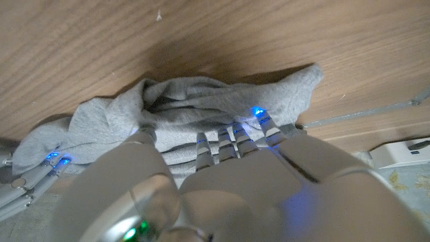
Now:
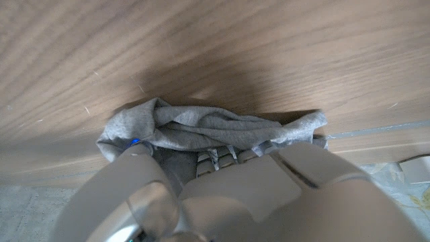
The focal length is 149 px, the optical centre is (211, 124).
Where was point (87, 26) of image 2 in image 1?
out of view
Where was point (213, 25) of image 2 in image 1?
out of view
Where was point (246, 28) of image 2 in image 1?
out of view
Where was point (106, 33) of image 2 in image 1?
out of view
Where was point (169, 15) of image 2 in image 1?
out of view
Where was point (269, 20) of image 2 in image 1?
out of view
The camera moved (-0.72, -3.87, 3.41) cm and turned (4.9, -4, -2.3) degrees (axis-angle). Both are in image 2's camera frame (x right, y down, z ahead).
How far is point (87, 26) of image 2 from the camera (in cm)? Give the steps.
Match in image 1: out of view, so can't triangulate
Depth ≈ 7.2 cm
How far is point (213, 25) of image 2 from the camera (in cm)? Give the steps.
Match in image 1: out of view, so can't triangulate
Depth ≈ 7.1 cm
